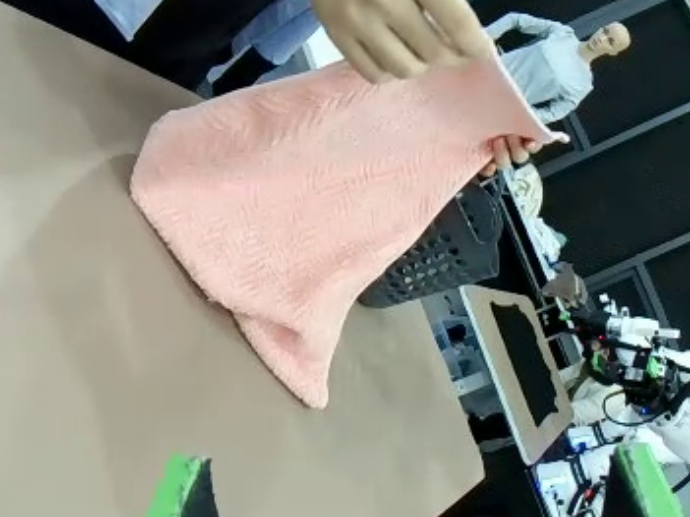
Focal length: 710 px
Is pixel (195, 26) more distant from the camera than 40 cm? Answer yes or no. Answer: yes
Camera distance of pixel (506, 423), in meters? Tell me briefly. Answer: The z-distance from the camera to pixel (506, 423) is 2.127 m.
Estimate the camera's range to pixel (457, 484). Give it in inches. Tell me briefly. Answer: The estimated depth of pixel (457, 484) from the camera is 42.9 in.
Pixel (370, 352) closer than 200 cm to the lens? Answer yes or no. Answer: yes
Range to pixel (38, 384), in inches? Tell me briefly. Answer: In this image, the depth of pixel (38, 384) is roughly 18.2 in.
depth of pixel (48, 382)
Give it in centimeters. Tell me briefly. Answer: The camera is separated from pixel (48, 382) by 47.0 cm.
